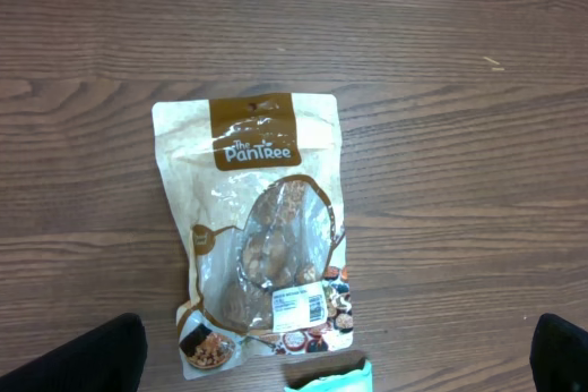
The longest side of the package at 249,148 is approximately 22cm.
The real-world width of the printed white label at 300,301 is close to 5cm.
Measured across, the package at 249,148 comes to 13cm.
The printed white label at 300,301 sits 31cm from the camera.
